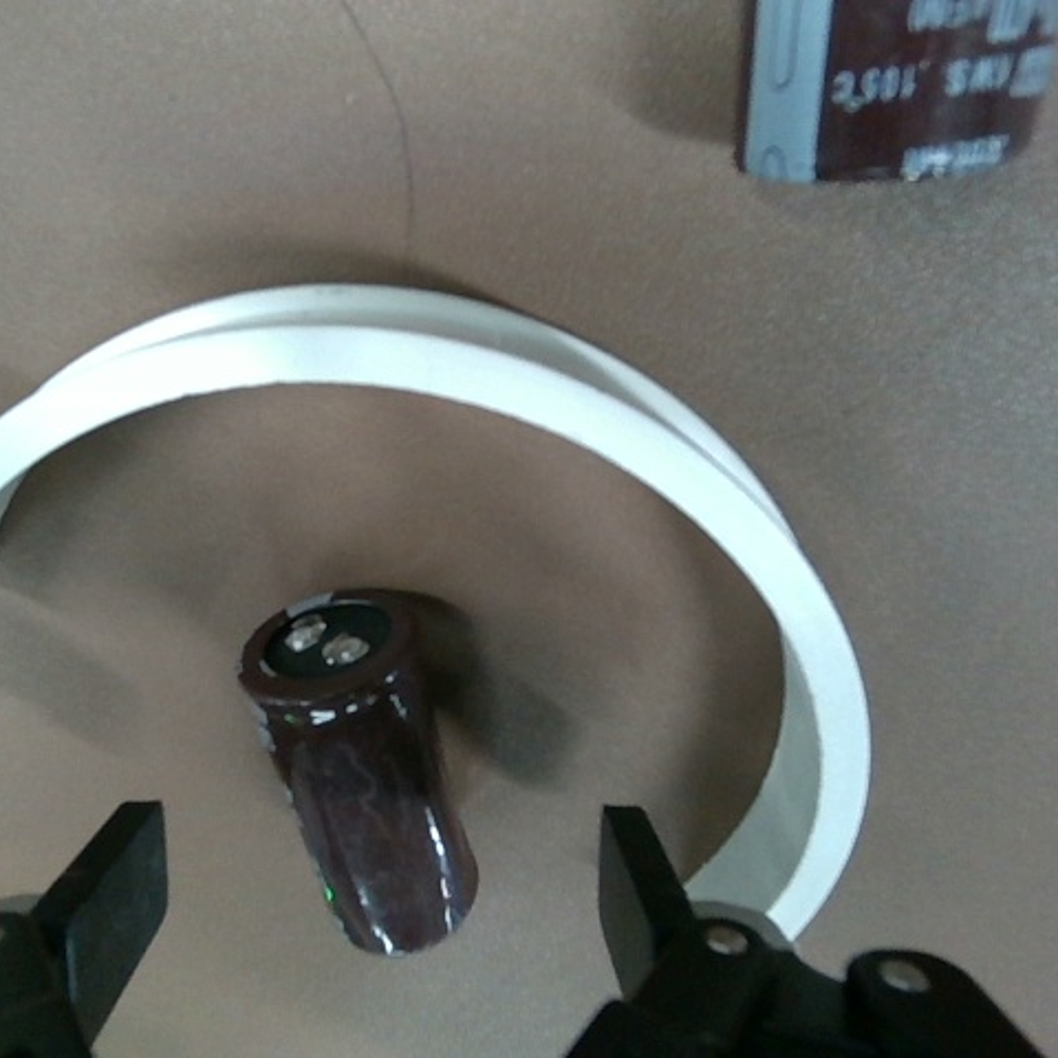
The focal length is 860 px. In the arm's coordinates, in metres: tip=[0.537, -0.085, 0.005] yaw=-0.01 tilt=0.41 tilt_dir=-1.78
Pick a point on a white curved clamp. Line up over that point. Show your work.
White curved clamp: at (386, 364)
Spot straight below the gripper: (381, 861)
Error right in the picture ≈ 0.008 m
Error up in the picture ≈ 0.101 m
Picture right, in the arm's axes = (cos(yaw), sin(yaw)) = (cos(-0.01), sin(-0.01)) = (1.000, -0.010)
Picture up, in the arm's axes = (-sin(yaw), cos(yaw)) = (0.010, 1.000)
Move = error right * picture right + error up * picture up = 0.008 * (1.000, -0.010) + 0.101 * (0.010, 1.000) = (0.009, 0.101) m
Goal = tip + move = (0.537, -0.085) + (0.009, 0.101) = (0.546, 0.016) m
Distance to move = sqrt(0.009^2 + 0.101^2) = 0.101 m
Lined up already (within 0.02 m)? 0.101 >= 0.02, so no
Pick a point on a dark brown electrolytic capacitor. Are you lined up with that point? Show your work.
Dark brown electrolytic capacitor: at (362, 799)
Spot straight below the gripper: (381, 861)
Error right in the picture ≈ 0.001 m
Error up in the picture ≈ 0.030 m
Picture right, in the arm's axes = (cos(yaw), sin(yaw)) = (cos(-0.01), sin(-0.01)) = (1.000, -0.010)
Picture up, in the arm's axes = (-sin(yaw), cos(yaw)) = (0.010, 1.000)
Move = error right * picture right + error up * picture up = 0.001 * (1.000, -0.010) + 0.030 * (0.010, 1.000) = (0.001, 0.030) m
Goal = tip + move = (0.537, -0.085) + (0.001, 0.030) = (0.538, -0.055) m
Distance to move = sqrt(0.001^2 + 0.030^2) = 0.030 m
Lined up (within 0.02 m)? 0.030 >= 0.02, so no
